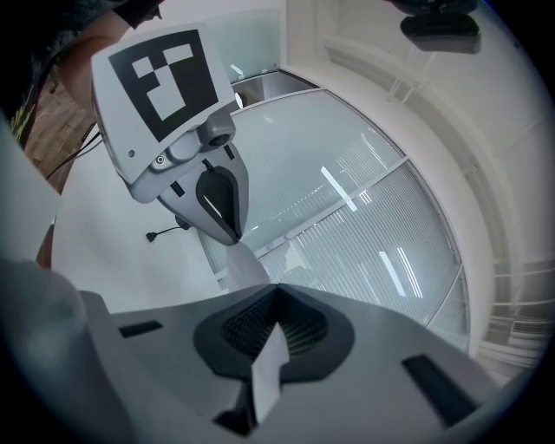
**Question:** How far would I have to move to get from the spot at (x=216, y=267) to the spot at (x=241, y=204) in a straight line? (in cm) Number only.
**Answer:** 53.6

**Question:** Say whether the spot at (x=241, y=204) sits closer to the lens than the spot at (x=216, y=267) does.
**Answer:** yes

**Question:** what depth is the spot at (x=286, y=140) at
(in cm) Number only.
**Answer:** 70.7

**Question:** Under 20 cm from the camera, the spot at (x=182, y=284)?
**Answer:** no

**Question:** Tell me if the spot at (x=266, y=326) is beyond 5.4 cm from the camera.
**Answer:** yes

**Question:** Please tell me the depth of the spot at (x=183, y=172) as seen from the camera. (in cm) Number only.
**Answer:** 8.5

**Question:** Camera-to-spot at (x=299, y=337) range? (in cm) Number only.
**Answer:** 6.5

